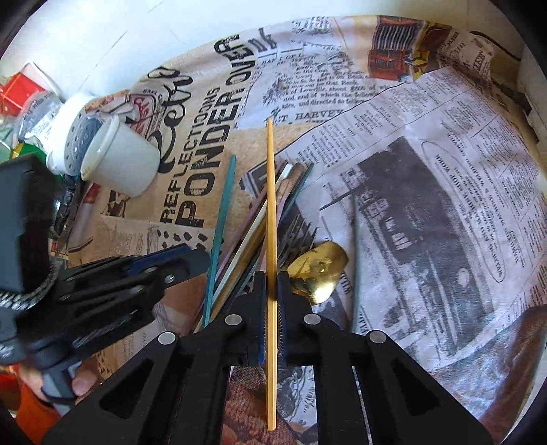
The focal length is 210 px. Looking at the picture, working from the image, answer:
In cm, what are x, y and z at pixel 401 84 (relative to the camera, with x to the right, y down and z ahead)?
(14.4, -15.2, 15.3)

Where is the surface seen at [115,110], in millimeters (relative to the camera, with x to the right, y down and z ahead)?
(-330, -251, 318)

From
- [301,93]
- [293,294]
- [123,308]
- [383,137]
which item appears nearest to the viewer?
[123,308]

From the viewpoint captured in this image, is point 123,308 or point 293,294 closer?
point 123,308

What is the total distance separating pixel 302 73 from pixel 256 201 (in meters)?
0.174

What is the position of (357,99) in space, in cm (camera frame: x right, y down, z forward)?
(9.0, -12.7, 17.0)

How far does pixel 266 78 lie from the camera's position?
0.743ft

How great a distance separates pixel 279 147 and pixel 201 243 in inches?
4.55

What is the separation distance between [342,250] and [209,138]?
0.636 ft

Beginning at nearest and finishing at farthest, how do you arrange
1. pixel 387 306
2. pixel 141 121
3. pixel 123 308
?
pixel 123 308 < pixel 387 306 < pixel 141 121

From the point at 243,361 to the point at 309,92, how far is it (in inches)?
9.29

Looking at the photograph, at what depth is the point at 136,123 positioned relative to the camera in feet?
1.160

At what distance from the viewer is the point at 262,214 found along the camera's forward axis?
17.0 cm

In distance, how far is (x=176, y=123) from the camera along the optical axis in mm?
275

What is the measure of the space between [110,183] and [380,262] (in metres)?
0.301

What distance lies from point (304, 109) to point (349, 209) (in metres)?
0.117

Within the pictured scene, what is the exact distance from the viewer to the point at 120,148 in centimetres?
19.4

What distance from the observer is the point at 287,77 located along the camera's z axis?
0.702ft

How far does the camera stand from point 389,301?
4.72 inches

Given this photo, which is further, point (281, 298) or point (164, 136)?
point (164, 136)

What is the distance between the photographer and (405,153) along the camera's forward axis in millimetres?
139

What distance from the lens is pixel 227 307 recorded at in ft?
0.533

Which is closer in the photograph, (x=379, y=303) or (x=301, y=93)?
(x=379, y=303)
